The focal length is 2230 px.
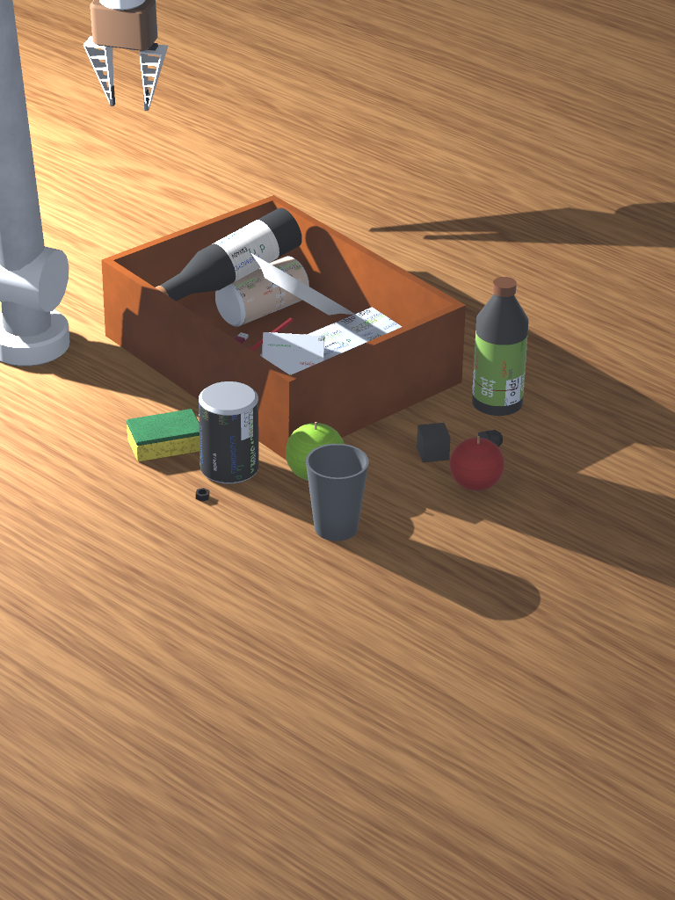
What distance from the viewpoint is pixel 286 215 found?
121.00 inches

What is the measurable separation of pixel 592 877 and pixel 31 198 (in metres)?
1.200

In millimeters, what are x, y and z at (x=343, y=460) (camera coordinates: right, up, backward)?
(7, -13, -2693)

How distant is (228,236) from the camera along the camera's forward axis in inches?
120.06

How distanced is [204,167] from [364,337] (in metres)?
0.676

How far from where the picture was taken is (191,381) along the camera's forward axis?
294.4 centimetres

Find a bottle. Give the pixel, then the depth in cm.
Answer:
(500,352), 287.0 cm

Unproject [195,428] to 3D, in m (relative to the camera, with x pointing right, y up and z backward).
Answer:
(-0.180, 0.027, -2.833)

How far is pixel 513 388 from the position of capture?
2907 mm

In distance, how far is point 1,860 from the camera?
7.329 ft

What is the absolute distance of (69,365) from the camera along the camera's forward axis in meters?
3.015

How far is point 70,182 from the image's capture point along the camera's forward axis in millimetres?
3461

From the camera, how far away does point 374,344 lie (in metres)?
2.839

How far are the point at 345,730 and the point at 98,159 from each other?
141.3cm

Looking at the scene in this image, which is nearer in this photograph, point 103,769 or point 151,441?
point 103,769

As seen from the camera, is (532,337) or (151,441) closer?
(151,441)

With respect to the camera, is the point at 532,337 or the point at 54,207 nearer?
the point at 532,337

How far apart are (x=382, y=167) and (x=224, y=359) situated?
76.7cm
